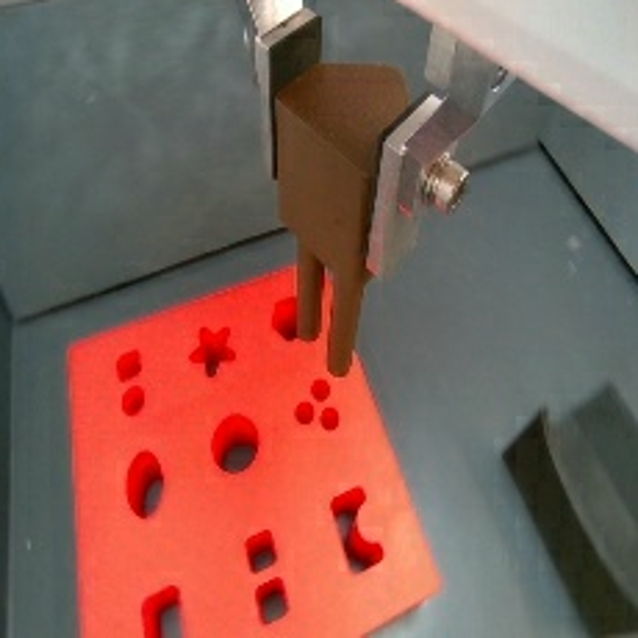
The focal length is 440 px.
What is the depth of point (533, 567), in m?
0.346
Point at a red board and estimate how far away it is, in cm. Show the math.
Location: (201, 497)
Edge pixels: (73, 464), (389, 448)
Size in pixels = √((389 - 73)² + (464 - 448)²) = 316 px
True size ≈ 23.7 cm
Depth = focal length × true size / size in pixels = 440 × 23.7 / 316 = 33.0 cm
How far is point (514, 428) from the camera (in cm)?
39.8
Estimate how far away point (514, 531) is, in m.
0.358
